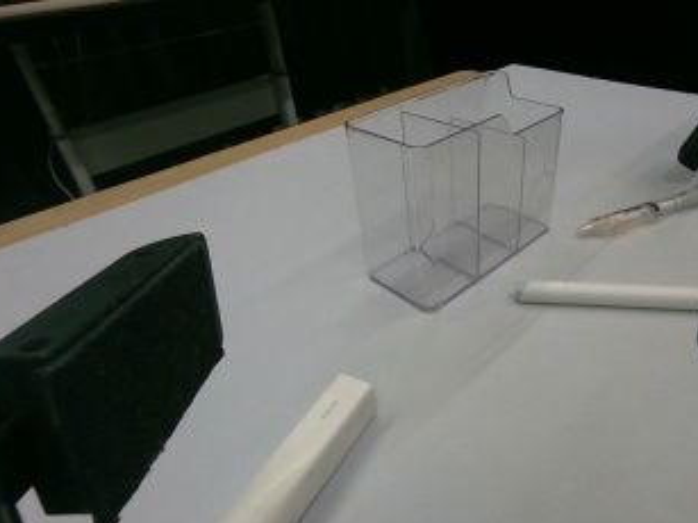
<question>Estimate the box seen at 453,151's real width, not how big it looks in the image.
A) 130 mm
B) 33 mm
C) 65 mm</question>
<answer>A</answer>
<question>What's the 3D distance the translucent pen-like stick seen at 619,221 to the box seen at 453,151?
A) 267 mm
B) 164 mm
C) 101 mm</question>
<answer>B</answer>
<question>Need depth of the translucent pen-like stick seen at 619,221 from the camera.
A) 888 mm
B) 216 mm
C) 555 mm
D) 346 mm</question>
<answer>D</answer>
